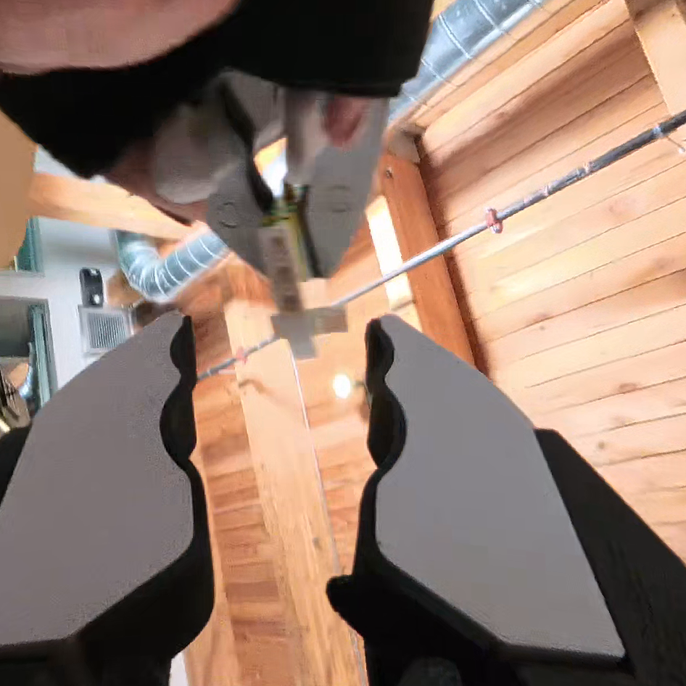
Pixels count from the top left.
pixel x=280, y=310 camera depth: 15.5 centimeters
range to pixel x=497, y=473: 8.7 centimeters
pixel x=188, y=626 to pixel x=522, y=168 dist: 293.0 centimeters
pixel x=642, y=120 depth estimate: 243.9 centimeters
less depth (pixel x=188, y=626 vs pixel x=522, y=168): pixel x=188, y=626
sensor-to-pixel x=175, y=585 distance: 6.8 centimeters
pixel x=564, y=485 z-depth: 8.6 centimeters
